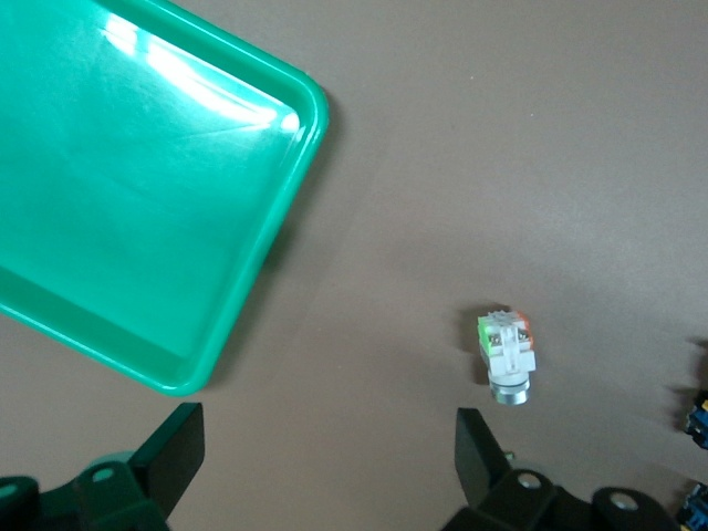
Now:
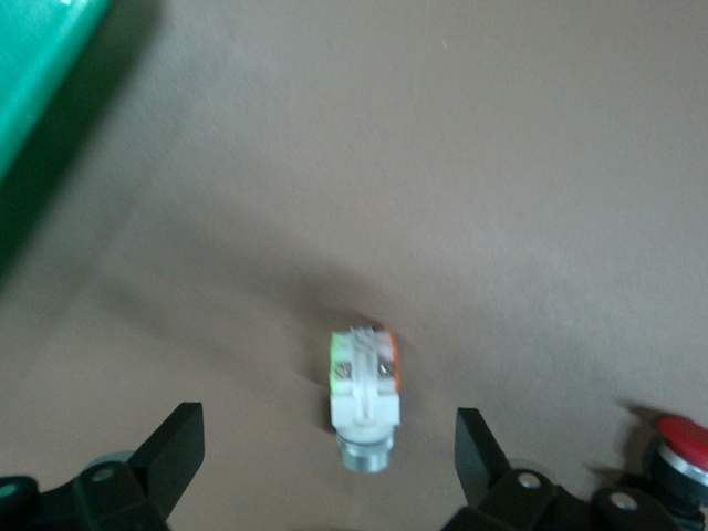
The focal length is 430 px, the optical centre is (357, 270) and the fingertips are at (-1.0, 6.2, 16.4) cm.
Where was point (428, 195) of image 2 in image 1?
[531, 215]
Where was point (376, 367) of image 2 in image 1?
[517, 334]
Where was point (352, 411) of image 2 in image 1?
[504, 365]
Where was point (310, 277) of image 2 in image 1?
[456, 283]
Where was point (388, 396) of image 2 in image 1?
[527, 352]
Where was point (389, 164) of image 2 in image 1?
[502, 199]
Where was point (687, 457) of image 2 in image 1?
out of view
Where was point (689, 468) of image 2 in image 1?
out of view
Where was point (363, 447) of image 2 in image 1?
[510, 388]
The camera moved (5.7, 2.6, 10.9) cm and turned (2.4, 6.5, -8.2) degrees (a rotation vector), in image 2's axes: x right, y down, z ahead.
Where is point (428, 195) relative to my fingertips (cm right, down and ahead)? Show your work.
Match in image 1: (531, 215)
Lens distortion: small
Without the rotation = (531, 215) rotated by (-2.4, -6.5, 8.2) degrees = (481, 256)
Disparity in y = 256 - 195 = 61 px
Pixels from centre = 256 - 270 = -14 px
Depth = (focal length * move down - pixels from centre * move ahead) / disparity = (430 * 2.6 - (-14) * 10.9) / 61 = (1118 - (-152.6)) / 61 = 1270.6 / 61 = 20.8 cm
Right of the camera = (x - centre x) * depth / focal length = (428 - 357) * 20.8 / 430 = 3.4 cm
Down from the camera = (y - centre y) * depth / focal length = (195 - 270) * 20.8 / 430 = -3.6 cm
From the fingertips = (right, down, depth) - fingertips = (3.4, -3.6, 20.8) - (-1.0, 6.2, 16.4) = (4.4, -9.8, 4.4) cm
Between the fingers? no
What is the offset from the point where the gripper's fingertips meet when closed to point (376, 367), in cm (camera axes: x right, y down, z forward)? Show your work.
Match in image 1: (517, 334)
Lens distortion: small
Without the rotation = (517, 334) rotated by (-2.4, -6.5, 8.2) degrees = (453, 368)
Disparity in x = 453 - 376 = 77 px
Pixels from centre = 453 - 357 = 96 px
Depth = (focal length * move right - pixels from centre * move ahead) / disparity = (430 * 5.7 - 96 * 10.9) / 77 = (2451 - 1046.4) / 77 = 1404.6 / 77 = 18.2 cm
Right of the camera = (x - centre x) * depth / focal length = (376 - 357) * 18.2 / 430 = 0.8 cm
Down from the camera = (y - centre y) * depth / focal length = (367 - 270) * 18.2 / 430 = 4.1 cm
From the fingertips = (right, down, depth) - fingertips = (0.8, 4.1, 18.2) - (-1.0, 6.2, 16.4) = (1.8, -2.1, 1.8) cm
Between the fingers? no
